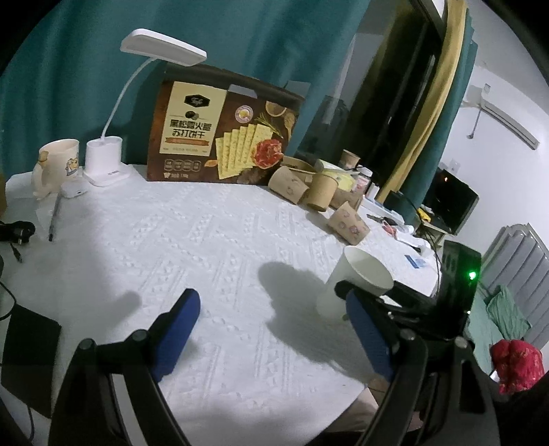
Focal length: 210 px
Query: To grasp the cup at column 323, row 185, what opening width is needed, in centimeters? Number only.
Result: 6.0
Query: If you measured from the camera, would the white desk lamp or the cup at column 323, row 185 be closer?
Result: white desk lamp
